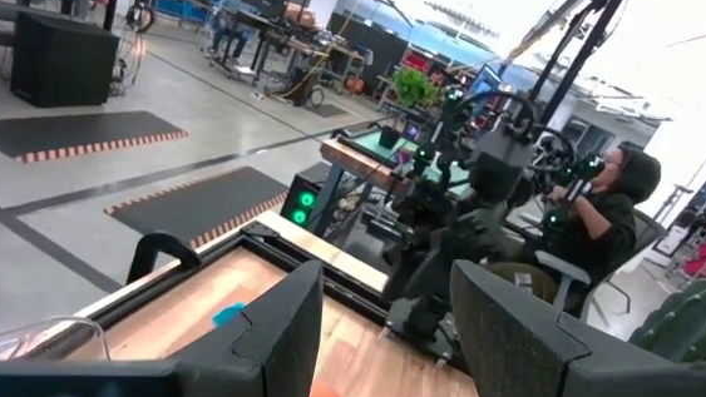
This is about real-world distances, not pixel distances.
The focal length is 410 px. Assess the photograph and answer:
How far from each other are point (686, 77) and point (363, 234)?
13.948ft

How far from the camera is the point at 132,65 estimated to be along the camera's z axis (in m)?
4.30

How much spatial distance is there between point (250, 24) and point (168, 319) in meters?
5.46

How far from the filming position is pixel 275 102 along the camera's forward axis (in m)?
5.70

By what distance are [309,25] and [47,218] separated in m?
4.29

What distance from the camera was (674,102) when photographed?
461.1 cm

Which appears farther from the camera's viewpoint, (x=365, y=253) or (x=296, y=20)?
(x=296, y=20)

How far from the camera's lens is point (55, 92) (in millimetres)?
2934

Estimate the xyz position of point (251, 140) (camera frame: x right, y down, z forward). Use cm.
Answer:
(-101.0, -57.2, 406.6)

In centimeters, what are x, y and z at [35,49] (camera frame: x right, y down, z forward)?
(-214.8, -101.0, 276.0)

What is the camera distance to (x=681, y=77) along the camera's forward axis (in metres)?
4.52

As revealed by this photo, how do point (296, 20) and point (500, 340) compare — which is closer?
point (500, 340)

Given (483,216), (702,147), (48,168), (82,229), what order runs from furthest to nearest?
1. (702,147)
2. (48,168)
3. (82,229)
4. (483,216)

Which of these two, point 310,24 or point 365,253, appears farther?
point 310,24

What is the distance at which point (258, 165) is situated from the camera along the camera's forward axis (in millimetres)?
3595

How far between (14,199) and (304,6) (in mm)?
4196

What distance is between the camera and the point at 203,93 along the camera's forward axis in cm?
484.8

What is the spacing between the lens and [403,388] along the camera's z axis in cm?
60.2

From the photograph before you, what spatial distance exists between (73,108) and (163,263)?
3135 mm

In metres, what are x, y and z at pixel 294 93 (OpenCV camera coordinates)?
(-0.823, -1.472, 5.735)

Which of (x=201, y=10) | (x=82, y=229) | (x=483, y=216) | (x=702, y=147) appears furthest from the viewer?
(x=201, y=10)

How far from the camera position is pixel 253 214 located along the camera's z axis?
9.073ft

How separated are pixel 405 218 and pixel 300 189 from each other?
6.320 ft
